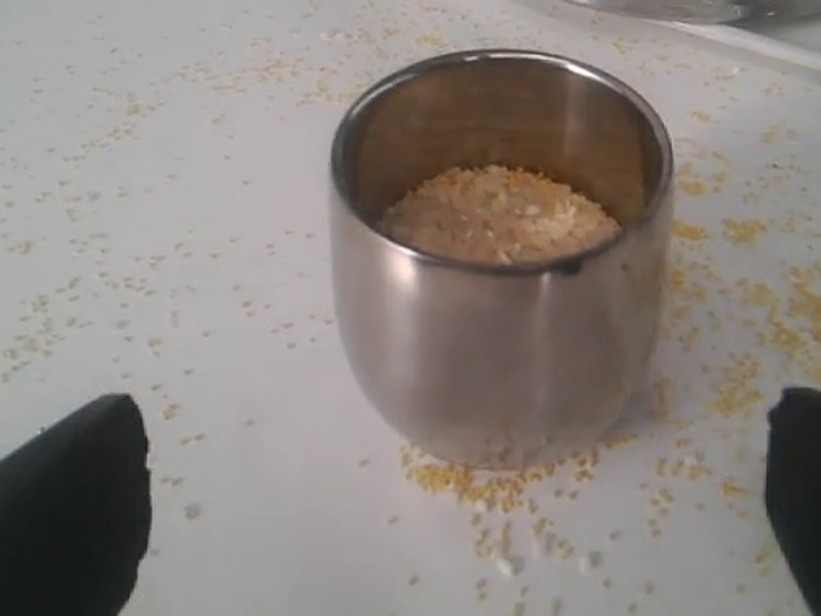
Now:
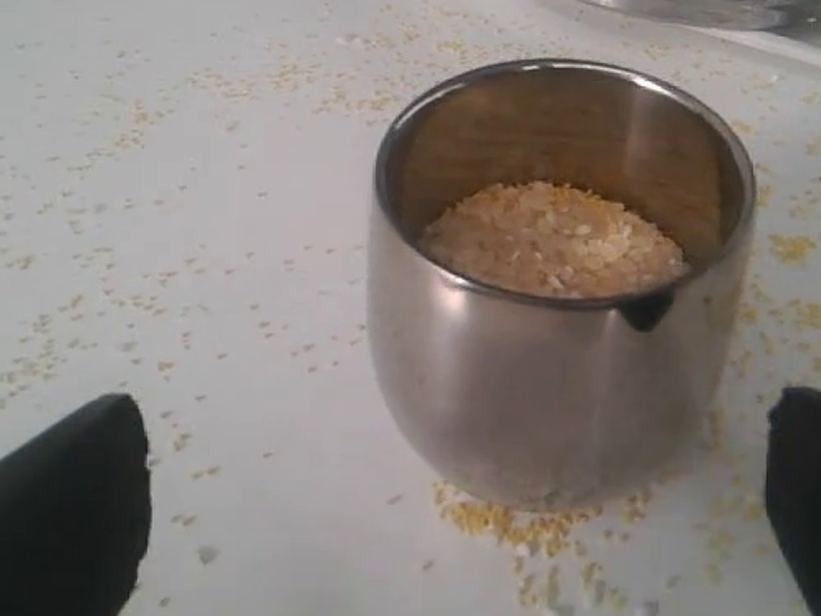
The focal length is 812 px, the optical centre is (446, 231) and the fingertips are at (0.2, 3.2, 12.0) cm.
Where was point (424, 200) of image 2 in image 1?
[382, 183]
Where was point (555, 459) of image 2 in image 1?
[504, 418]
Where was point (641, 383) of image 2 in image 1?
[576, 345]
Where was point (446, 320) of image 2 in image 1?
[401, 292]
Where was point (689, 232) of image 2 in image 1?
[629, 212]
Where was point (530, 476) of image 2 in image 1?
[484, 433]
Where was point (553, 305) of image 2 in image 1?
[493, 271]
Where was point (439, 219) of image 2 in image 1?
[401, 201]
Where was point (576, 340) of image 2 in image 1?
[515, 304]
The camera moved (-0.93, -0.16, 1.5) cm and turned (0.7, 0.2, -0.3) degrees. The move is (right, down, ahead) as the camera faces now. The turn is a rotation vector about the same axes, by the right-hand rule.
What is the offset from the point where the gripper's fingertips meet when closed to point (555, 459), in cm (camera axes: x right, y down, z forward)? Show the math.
In image 1: (504, 418)
Lens distortion: small
With the camera's turn undone = (504, 418) rotated by (-0.7, -0.2, 0.3) degrees = (500, 429)
Shift in x = 500 - 555 = -55 px
Pixels from centre = 500 - 446 = 54 px
Depth = (focal length * move right - pixels from centre * move ahead) / shift = (812 * (-0.93) - 54 * 1.5) / (-55) = (-755.16 - 81) / (-55) = -836.16 / (-55) = 15.2 cm
Right of the camera = (x - centre x) * depth / focal length = (555 - 446) * 15.2 / 812 = 2.0 cm
Down from the camera = (y - centre y) * depth / focal length = (459 - 231) * 15.2 / 812 = 4.3 cm
From the fingertips = (right, down, depth) - fingertips = (2.0, 4.3, 15.2) - (0.2, 3.2, 12.0) = (1.8, 1.1, 3.2) cm
Would the fingertips close on that exact spot? no
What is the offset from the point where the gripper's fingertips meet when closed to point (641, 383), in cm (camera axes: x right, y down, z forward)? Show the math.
In image 1: (576, 345)
Lens distortion: small
With the camera's turn undone = (576, 345) rotated by (-0.7, -0.2, 0.3) degrees = (573, 356)
Shift in x = 573 - 641 = -68 px
Pixels from centre = 573 - 446 = 127 px
Depth = (focal length * move right - pixels from centre * move ahead) / shift = (812 * (-0.93) - 127 * 1.5) / (-68) = (-755.16 - 190.5) / (-68) = -945.66 / (-68) = 13.9 cm
Right of the camera = (x - centre x) * depth / focal length = (641 - 446) * 13.9 / 812 = 3.3 cm
Down from the camera = (y - centre y) * depth / focal length = (383 - 231) * 13.9 / 812 = 2.6 cm
From the fingertips = (right, down, depth) - fingertips = (3.3, 2.6, 13.9) - (0.2, 3.2, 12.0) = (3.1, -0.6, 1.9) cm
Would the fingertips close on that exact spot? no
